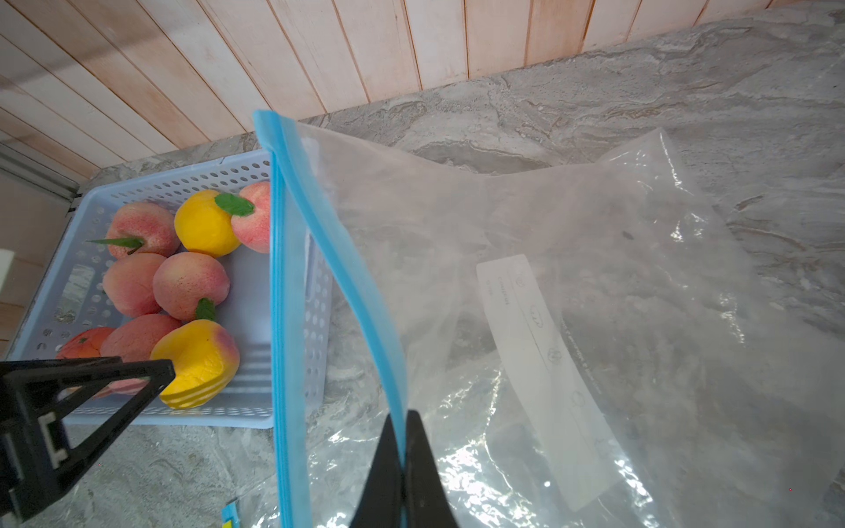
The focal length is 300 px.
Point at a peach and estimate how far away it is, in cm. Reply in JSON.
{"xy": [192, 277], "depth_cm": 32.0}
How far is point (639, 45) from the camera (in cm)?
35.2
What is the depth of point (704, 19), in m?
0.329
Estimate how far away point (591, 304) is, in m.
0.266
